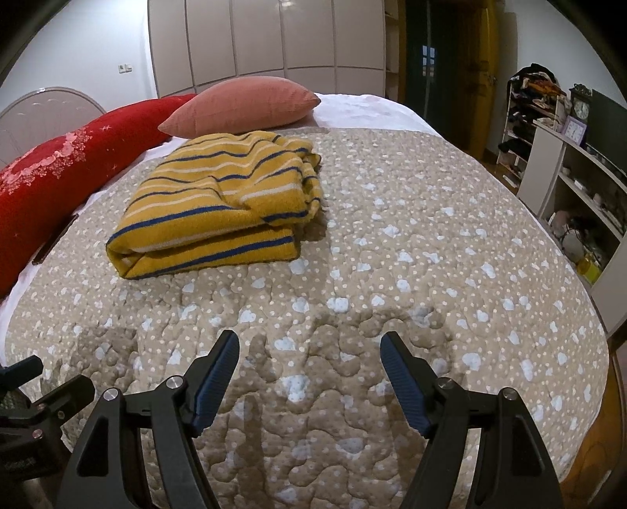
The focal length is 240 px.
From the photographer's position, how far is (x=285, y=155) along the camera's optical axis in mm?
196

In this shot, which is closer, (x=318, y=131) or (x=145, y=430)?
(x=145, y=430)

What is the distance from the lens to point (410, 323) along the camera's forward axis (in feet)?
0.485

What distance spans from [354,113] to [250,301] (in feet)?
2.591

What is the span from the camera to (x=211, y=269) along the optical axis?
19.0 centimetres

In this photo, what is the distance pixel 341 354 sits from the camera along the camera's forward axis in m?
0.139

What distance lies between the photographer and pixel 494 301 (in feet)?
0.490

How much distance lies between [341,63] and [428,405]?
2257 millimetres

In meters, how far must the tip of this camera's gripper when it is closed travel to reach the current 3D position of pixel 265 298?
0.054

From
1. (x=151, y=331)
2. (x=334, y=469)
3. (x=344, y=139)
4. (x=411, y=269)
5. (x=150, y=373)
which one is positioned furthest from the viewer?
(x=344, y=139)

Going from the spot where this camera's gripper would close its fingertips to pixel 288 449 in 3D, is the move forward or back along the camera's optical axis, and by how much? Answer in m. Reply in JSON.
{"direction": "back", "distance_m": 0.027}

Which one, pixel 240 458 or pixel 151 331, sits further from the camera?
pixel 151 331

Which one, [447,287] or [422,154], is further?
[422,154]

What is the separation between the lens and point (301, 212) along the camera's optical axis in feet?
0.543

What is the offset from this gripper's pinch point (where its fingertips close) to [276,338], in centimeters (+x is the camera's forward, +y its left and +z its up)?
(1.8, 2.2, -0.7)

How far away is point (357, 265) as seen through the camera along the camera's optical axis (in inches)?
7.37

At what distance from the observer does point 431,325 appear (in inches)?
5.68

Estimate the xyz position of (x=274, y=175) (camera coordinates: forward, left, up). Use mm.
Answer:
(175, 27, 73)

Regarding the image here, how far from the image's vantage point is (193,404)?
0.063 m

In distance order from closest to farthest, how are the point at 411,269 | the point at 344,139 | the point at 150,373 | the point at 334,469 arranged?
the point at 334,469 < the point at 150,373 < the point at 411,269 < the point at 344,139

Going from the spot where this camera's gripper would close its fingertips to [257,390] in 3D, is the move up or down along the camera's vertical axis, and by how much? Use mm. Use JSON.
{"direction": "down", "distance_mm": 34}

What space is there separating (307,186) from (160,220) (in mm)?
133

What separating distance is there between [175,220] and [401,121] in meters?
0.766

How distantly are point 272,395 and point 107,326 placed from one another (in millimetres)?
161

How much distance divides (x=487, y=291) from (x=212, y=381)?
19.7cm

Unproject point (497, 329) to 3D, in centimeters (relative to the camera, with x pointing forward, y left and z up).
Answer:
(13.4, -13.9, -4.4)

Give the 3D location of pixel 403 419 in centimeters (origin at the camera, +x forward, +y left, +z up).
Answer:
(10.8, -5.2, -8.3)
